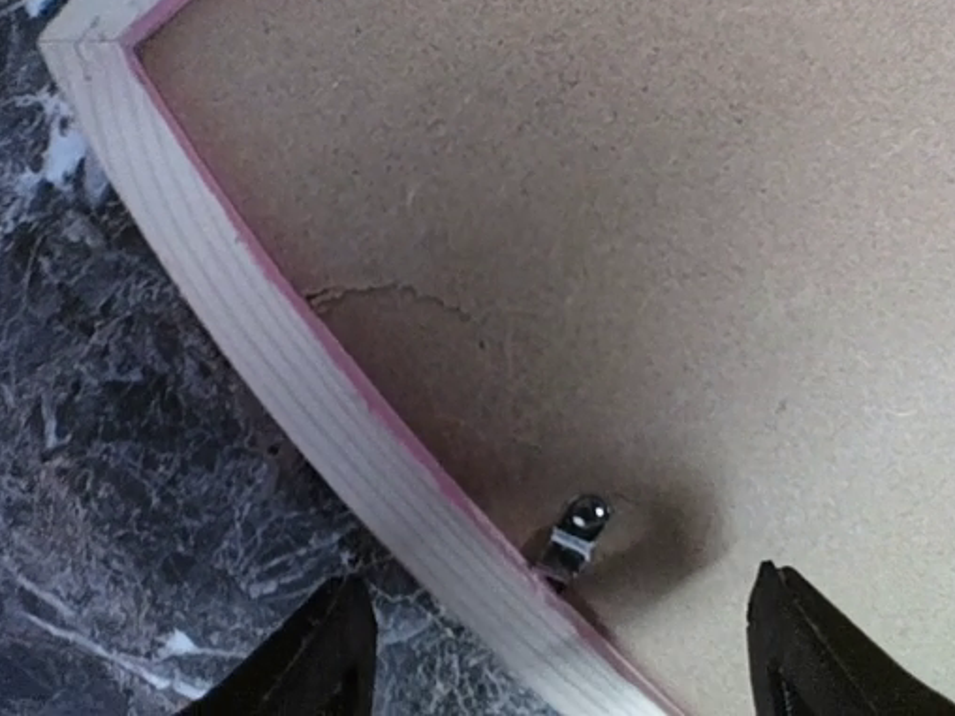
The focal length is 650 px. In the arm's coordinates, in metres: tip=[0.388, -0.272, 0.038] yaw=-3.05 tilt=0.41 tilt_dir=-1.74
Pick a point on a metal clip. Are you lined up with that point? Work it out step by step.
Metal clip: pixel (576, 530)
Going straight down, the gripper lands at: (552, 564)
Error right in the image ≈ 0.005 m
Error up in the image ≈ 0.007 m
Image right, in the arm's axes = (cos(yaw), sin(yaw)) = (cos(-3.05), sin(-3.05)) = (-0.996, -0.091)
Image up, in the arm's axes = (-sin(yaw), cos(yaw)) = (0.091, -0.996)
Move = error right · image right + error up · image up = 0.005 · (-0.996, -0.091) + 0.007 · (0.091, -0.996) = (-0.004, -0.007) m
New position = tip + move = (0.388, -0.272) + (-0.004, -0.007) = (0.384, -0.279) m
Length of the move = √((-0.004)² + (-0.007)²) = 0.008 m
Lined up (within 0.02 m)? 0.008 < 0.02, so yes
